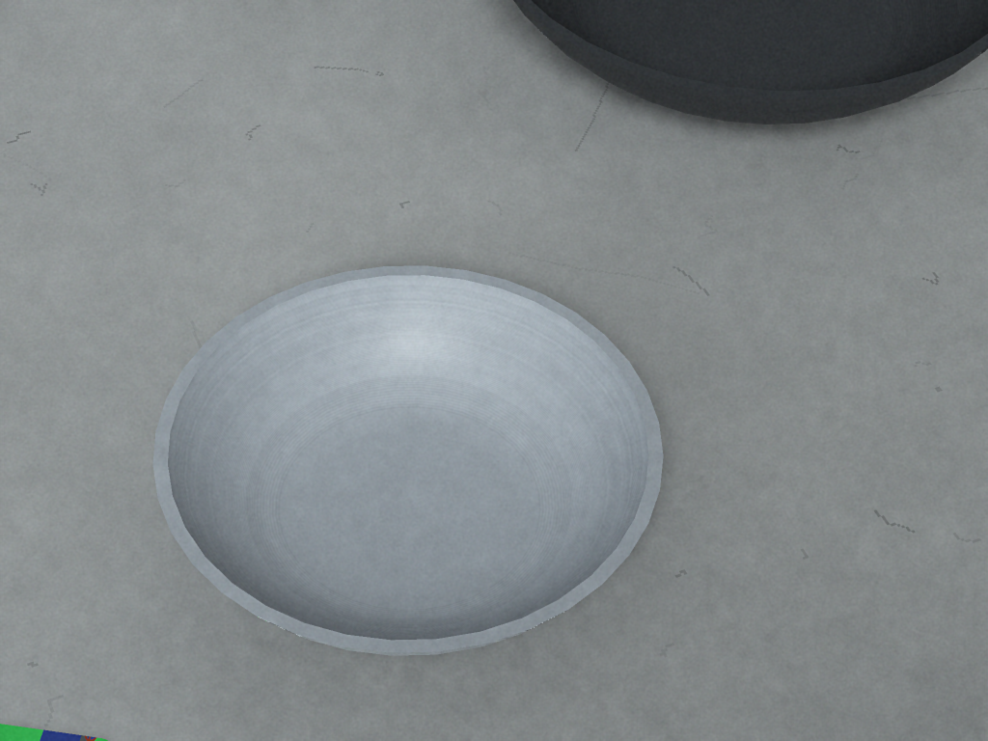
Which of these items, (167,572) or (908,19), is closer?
(167,572)

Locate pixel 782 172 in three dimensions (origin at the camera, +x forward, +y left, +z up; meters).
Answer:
(0.536, -0.073, 0.050)

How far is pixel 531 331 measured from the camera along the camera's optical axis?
47.0 centimetres

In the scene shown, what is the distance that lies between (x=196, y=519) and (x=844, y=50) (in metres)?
0.232

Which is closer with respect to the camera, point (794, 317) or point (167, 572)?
point (167, 572)

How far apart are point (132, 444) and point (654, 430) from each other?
116 millimetres

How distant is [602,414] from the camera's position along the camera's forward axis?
0.457 metres

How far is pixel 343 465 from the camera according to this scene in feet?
1.513

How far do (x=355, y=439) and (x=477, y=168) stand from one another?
9.8 cm

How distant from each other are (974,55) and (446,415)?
15.8 centimetres

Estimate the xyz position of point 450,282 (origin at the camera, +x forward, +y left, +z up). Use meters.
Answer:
(0.473, 0.010, 0.020)

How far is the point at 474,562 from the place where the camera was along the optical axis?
0.444 m

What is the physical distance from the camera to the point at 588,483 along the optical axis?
17.81 inches

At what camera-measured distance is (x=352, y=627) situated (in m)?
0.426

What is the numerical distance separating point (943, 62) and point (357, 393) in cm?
16.4

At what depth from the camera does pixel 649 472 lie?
1.431 ft

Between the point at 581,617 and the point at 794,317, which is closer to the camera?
the point at 581,617

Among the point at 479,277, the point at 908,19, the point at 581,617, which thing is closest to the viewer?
the point at 581,617

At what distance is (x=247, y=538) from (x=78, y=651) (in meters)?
0.041

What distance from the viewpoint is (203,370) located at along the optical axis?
1.488 feet

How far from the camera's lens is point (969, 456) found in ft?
1.551

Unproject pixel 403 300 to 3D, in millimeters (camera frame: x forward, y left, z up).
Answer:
(475, 20, 16)

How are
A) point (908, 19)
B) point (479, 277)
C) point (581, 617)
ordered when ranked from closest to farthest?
point (581, 617), point (479, 277), point (908, 19)
